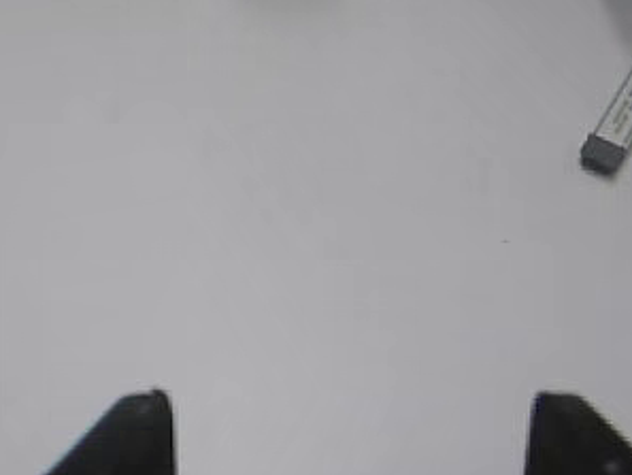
Operator: Check: pixel (513, 156) nearer than 7.1 inches to camera? Reply YES or NO.
Robot: NO
Operator: What is the depth value of pixel (32, 96)?
Robot: about 17.3 inches
Operator: Report the point-to-point distance between pixel (90, 452) and pixel (479, 399).
Robot: about 10.9 inches
Operator: In this picture, how far from the camera is pixel (479, 399)?
Robot: about 14.4 inches
Operator: From the camera's point of view, is pixel (450, 318) or pixel (90, 452) farther away?
Robot: pixel (450, 318)
Operator: How far into the scene is pixel (60, 295), counting from the camera?
Robot: about 15.3 inches
Operator: I want to know how far pixel (32, 96) is from pixel (447, 454).
Robot: about 8.9 inches
